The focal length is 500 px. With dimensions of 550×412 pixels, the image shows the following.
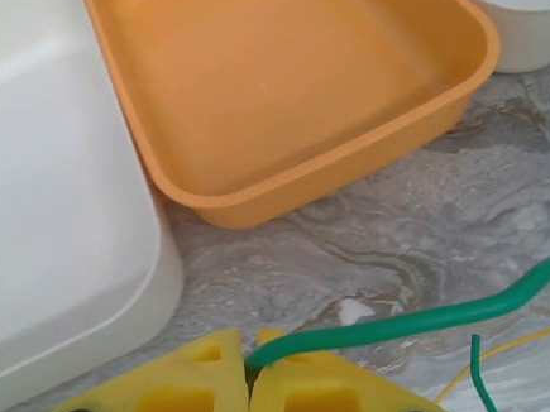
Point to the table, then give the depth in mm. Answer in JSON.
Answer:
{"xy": [537, 200], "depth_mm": 342}

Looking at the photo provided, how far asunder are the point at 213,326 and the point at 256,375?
27.1 centimetres

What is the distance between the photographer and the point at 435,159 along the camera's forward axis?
369mm

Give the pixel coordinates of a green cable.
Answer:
(462, 314)

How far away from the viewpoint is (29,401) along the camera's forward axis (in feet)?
1.088

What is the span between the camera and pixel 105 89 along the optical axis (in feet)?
1.466

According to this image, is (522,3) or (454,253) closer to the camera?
(454,253)

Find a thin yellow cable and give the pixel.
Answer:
(537, 336)

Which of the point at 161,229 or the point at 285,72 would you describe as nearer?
the point at 161,229

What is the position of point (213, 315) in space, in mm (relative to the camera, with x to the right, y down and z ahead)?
(-43, 74, 340)

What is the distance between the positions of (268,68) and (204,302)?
0.687 feet

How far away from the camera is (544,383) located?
0.292m

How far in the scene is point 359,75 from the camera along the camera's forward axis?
409 millimetres

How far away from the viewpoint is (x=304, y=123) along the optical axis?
39.6 cm

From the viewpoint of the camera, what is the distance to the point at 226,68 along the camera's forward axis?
0.437 m

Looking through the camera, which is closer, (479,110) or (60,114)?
(479,110)

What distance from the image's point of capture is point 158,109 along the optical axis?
1.351 feet

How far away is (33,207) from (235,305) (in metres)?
0.196

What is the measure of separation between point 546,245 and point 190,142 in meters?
0.264

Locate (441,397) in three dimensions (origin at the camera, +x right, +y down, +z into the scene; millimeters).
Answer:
(95, 109, 297)
